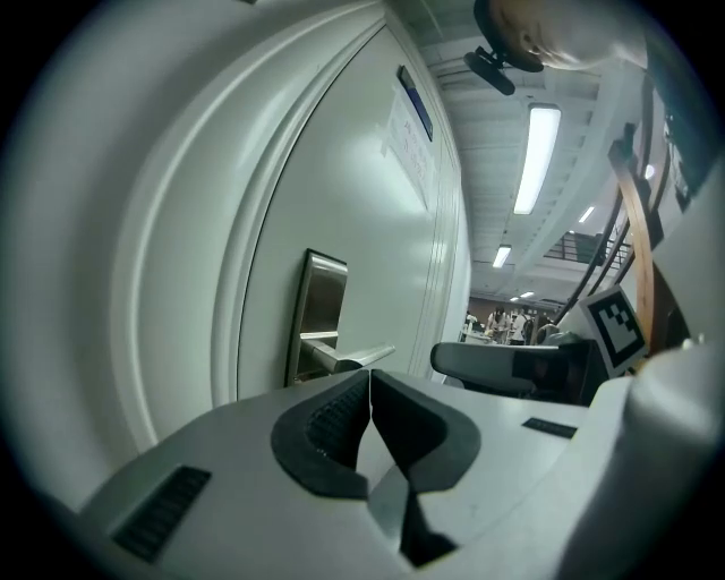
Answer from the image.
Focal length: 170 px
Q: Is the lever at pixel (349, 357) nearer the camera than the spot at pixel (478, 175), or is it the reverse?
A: The lever at pixel (349, 357).
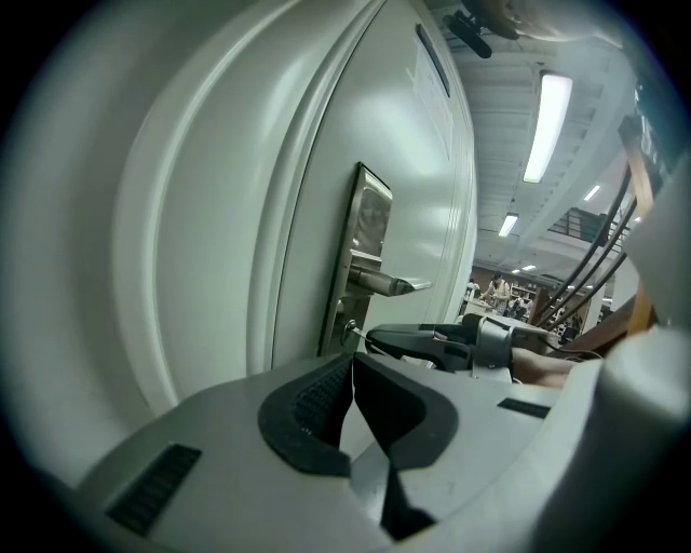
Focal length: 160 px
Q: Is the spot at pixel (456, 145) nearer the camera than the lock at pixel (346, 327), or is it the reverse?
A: The lock at pixel (346, 327).
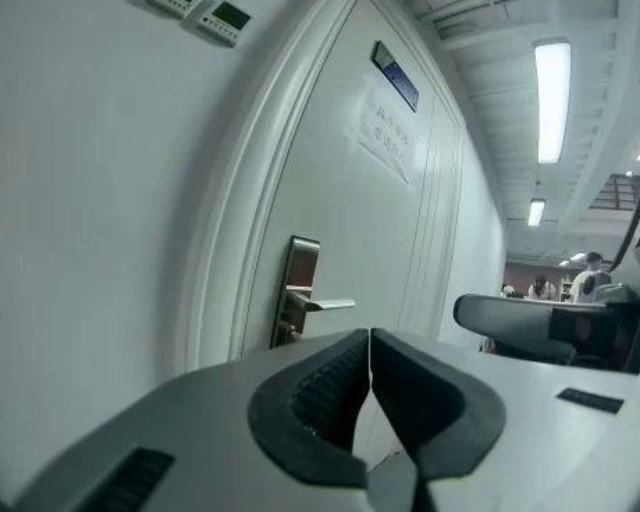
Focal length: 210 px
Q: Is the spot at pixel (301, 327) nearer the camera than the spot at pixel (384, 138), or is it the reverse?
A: The spot at pixel (301, 327).
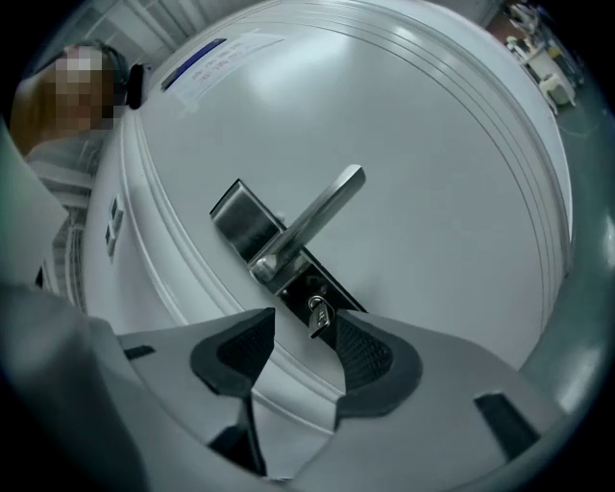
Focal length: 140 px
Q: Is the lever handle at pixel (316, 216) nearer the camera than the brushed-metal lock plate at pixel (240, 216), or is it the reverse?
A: The lever handle.
